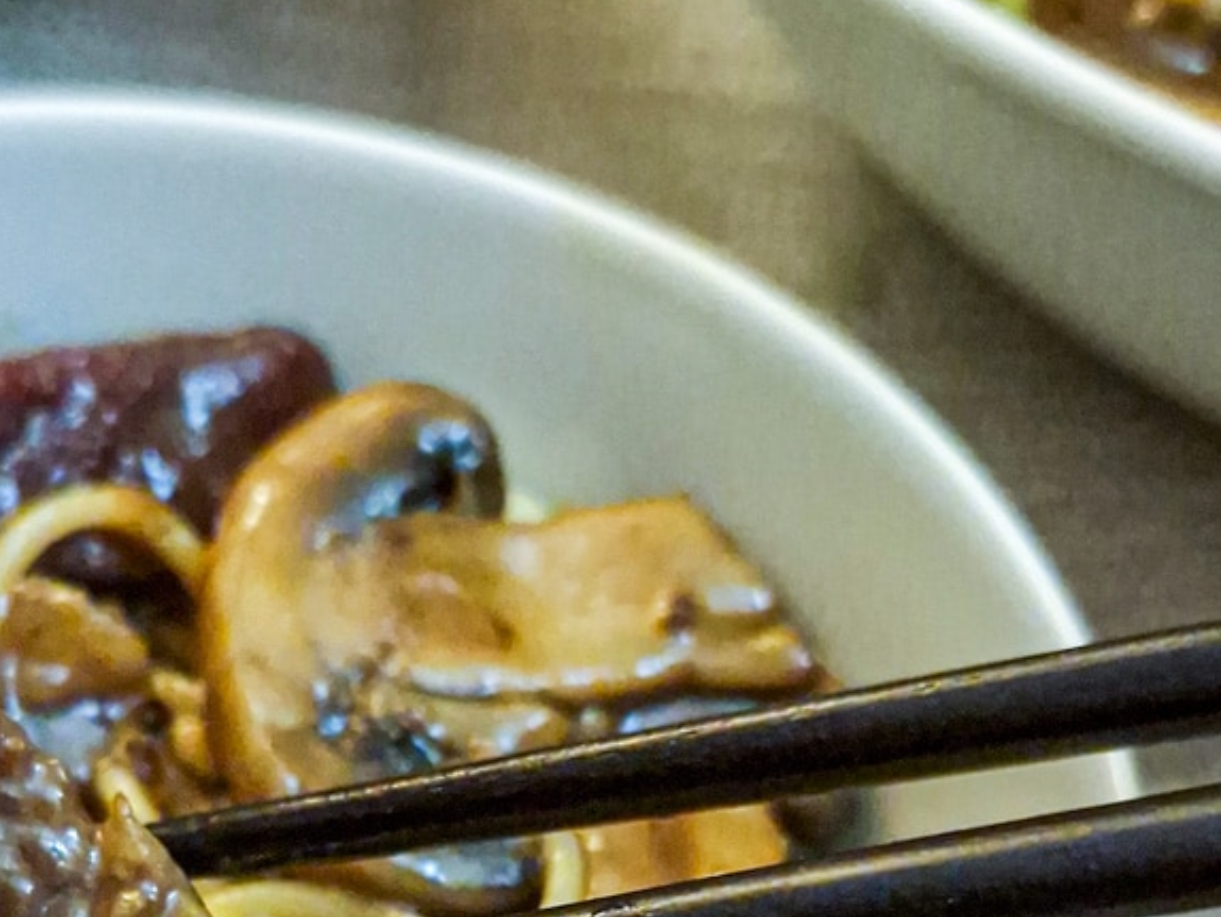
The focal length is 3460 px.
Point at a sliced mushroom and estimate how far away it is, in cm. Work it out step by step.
Pixel: (456, 620)
Opposite edges: (203, 609), (800, 639)
Size in the image = √((800 − 203)² + (639 − 609)²) = 598 px
Actual size ≈ 3.4 cm
Distance = focal length × actual size / size in the image = 3460 × 3.4 / 598 = 19.7 cm
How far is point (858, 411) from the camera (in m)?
0.188
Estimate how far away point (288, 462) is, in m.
0.199
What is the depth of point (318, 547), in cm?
19.7
